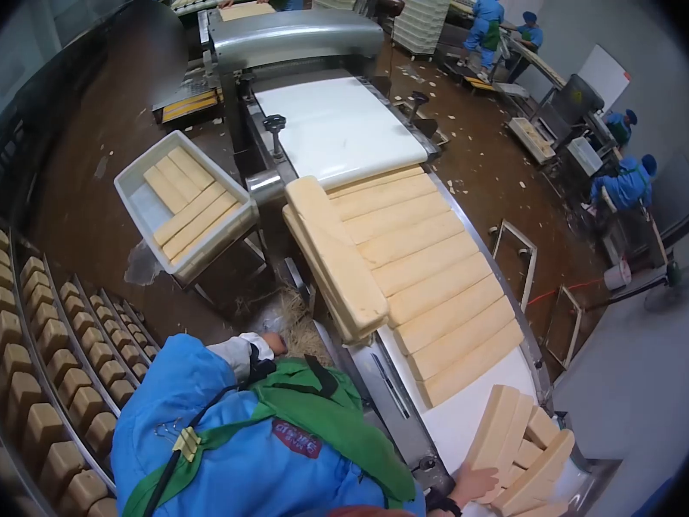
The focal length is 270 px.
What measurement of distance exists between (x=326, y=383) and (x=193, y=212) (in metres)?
0.822

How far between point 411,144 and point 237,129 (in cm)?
68.8

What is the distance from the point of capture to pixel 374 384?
59.1 cm

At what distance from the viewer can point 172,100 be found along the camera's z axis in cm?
182.2

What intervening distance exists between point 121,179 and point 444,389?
1441 mm

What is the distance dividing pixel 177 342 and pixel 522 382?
0.883 metres

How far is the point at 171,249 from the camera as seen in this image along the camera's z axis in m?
0.836

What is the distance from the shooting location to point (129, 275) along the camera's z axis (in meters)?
1.338

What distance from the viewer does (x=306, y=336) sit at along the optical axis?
1421 mm

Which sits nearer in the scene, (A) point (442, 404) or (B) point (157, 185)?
(A) point (442, 404)

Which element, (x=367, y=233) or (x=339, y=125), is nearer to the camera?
(x=367, y=233)

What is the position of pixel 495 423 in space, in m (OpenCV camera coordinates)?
(0.417, 0.454, 0.535)

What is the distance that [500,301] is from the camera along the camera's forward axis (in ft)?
2.209

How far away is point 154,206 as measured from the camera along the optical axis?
904 millimetres

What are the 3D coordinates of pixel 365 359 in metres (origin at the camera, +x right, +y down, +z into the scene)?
(0.051, 0.247, 0.616)

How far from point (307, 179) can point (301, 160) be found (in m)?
0.158

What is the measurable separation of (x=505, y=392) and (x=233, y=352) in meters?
0.709

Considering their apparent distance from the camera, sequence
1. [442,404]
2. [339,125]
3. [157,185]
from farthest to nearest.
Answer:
1. [157,185]
2. [339,125]
3. [442,404]

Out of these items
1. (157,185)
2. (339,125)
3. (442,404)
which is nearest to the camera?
(442,404)

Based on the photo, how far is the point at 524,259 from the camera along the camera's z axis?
185.6 cm

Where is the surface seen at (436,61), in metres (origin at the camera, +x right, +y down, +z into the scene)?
(1.388, -2.905, 2.935)

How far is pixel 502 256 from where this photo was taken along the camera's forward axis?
5.985ft
